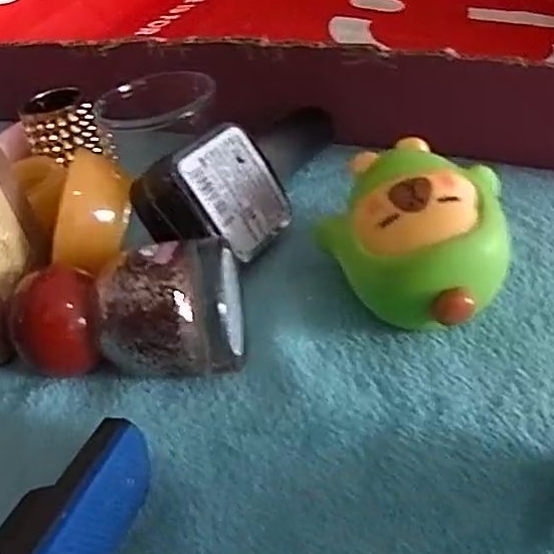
The width across the green toy near [419, 243] works out to 4cm.
